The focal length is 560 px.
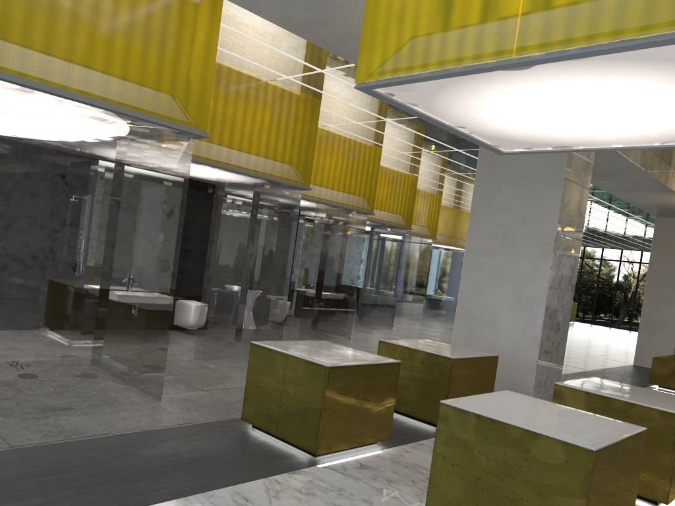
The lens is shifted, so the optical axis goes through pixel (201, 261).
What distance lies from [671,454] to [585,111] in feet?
13.2

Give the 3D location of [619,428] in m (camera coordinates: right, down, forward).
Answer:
(3.88, 1.55, 5.22)

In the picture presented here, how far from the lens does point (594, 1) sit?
4.14 meters

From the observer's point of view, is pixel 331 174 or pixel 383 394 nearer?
pixel 383 394

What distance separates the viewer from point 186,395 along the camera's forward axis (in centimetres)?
864

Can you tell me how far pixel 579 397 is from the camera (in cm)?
709

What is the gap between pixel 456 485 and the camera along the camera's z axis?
5228 millimetres

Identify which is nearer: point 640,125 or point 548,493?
point 548,493

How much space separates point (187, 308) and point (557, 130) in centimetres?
934

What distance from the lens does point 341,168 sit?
1589 cm

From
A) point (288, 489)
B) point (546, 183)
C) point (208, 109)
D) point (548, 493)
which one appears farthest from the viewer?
point (546, 183)

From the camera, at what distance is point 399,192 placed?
67.7ft

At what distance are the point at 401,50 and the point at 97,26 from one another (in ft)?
11.7

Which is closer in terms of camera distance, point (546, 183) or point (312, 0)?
point (312, 0)

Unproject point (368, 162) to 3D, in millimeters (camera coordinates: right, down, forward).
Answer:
(4965, -2937, 16654)

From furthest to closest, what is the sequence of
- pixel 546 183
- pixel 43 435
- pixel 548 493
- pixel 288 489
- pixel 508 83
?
pixel 546 183 > pixel 43 435 > pixel 288 489 > pixel 508 83 > pixel 548 493

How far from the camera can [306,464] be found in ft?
21.1

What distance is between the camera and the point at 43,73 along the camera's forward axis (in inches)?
253

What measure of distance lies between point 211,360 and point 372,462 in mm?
5057

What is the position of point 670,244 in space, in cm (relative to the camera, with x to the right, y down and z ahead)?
(1647, -59, 1974)

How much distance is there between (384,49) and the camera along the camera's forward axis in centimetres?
549

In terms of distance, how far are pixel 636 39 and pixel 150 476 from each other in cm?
538

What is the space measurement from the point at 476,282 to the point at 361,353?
4965 mm
